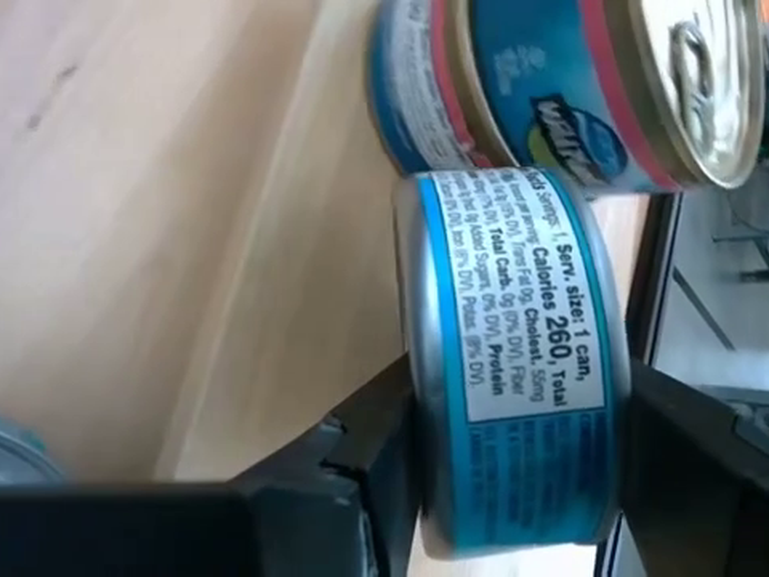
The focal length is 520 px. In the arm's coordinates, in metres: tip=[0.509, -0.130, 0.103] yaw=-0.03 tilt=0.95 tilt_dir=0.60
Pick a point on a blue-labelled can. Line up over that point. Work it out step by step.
Blue-labelled can: at (515, 369)
Spot straight below the gripper: (343, 373)
Error right in the image ~ -0.021 m, after correcting for the viewing angle (in raw pixels, the point is right of the landing spot)
Error up in the image ~ 0.001 m
Image right, in the arm's axes = (cos(yaw), sin(yaw)) = (cos(-0.03), sin(-0.03)) = (1.000, -0.030)
Image up, in the arm's axes = (-sin(yaw), cos(yaw)) = (0.030, 1.000)
Move = error right * image right + error up * image up = -0.021 * (1.000, -0.030) + 0.001 * (0.030, 1.000) = (-0.021, 0.002) m
Target = tip + move = (0.509, -0.130) + (-0.021, 0.002) = (0.488, -0.128) m
Length of the move = sqrt((-0.021)**2 + 0.002**2) = 0.021 m
Lined up to begin with (within 0.02 m)? 0.021 >= 0.02, so no
